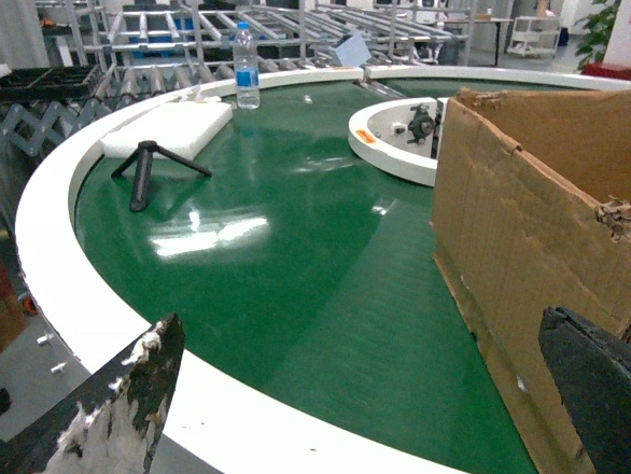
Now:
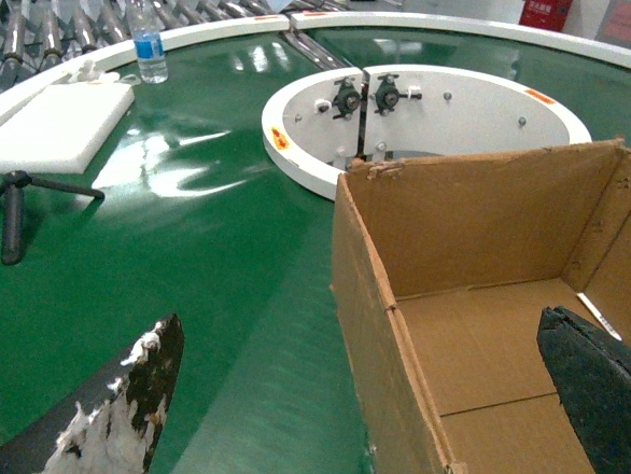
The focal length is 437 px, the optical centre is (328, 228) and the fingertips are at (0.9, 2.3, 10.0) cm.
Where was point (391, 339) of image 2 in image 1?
[521, 168]
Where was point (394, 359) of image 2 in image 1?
[525, 185]
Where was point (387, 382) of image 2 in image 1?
[513, 222]
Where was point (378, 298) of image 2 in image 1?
[503, 153]
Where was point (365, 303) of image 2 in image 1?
[482, 181]
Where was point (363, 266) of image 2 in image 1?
[479, 151]
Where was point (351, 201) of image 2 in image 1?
[465, 108]
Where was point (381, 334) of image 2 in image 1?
[506, 183]
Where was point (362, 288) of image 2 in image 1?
[477, 172]
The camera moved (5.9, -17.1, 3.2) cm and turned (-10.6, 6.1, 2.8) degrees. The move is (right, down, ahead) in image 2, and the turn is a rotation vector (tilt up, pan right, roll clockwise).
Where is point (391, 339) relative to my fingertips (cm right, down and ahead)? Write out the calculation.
In image 1: (521, 168)
Lens distortion: small
Without the rotation = (521, 168) rotated by (10.6, -6.1, -2.8) degrees = (470, 78)
Parallax in y = 78 - 339 = -261 px
Pixels from centre = 78 - 228 = -150 px
Depth = (focal length * move down - pixels from centre * move ahead) / parallax = (437 * (-17.1) - (-150) * 3.2) / (-261) = (-7472.7 - (-480)) / (-261) = -6992.7 / (-261) = 26.8 cm
Right of the camera = (x - centre x) * depth / focal length = (391 - 328) * 26.8 / 437 = 3.9 cm
Down from the camera = (y - centre y) * depth / focal length = (339 - 228) * 26.8 / 437 = 6.8 cm
Offset = (right, down, depth) - fingertips = (3.9, 6.8, 26.8) - (0.9, 2.3, 10.0) = (3.0, 4.5, 16.8) cm
Between the fingers? no
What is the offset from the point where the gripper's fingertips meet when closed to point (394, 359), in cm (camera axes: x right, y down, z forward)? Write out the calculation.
In image 1: (525, 185)
Lens distortion: small
Without the rotation = (525, 185) rotated by (10.6, -6.1, -2.8) degrees = (473, 96)
Parallax in y = 96 - 359 = -263 px
Pixels from centre = 96 - 228 = -132 px
Depth = (focal length * move down - pixels from centre * move ahead) / parallax = (437 * (-17.1) - (-132) * 3.2) / (-263) = (-7472.7 - (-422.4)) / (-263) = -7050.3 / (-263) = 26.8 cm
Right of the camera = (x - centre x) * depth / focal length = (394 - 328) * 26.8 / 437 = 4.0 cm
Down from the camera = (y - centre y) * depth / focal length = (359 - 228) * 26.8 / 437 = 8.0 cm
Offset = (right, down, depth) - fingertips = (4.0, 8.0, 26.8) - (0.9, 2.3, 10.0) = (3.1, 5.7, 16.8) cm
Between the fingers? no
